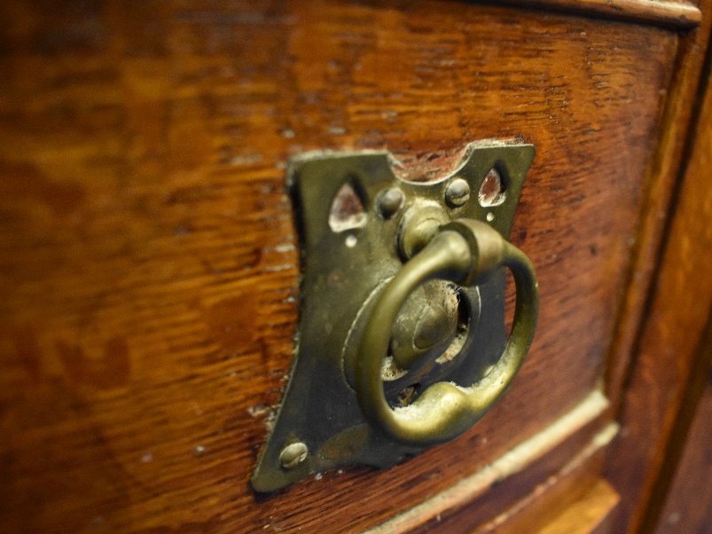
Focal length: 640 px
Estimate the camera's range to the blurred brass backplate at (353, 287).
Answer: approx. 13.1 cm
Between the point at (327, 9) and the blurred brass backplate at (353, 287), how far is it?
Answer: approx. 5.2 cm
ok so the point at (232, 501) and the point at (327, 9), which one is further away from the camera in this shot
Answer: the point at (232, 501)
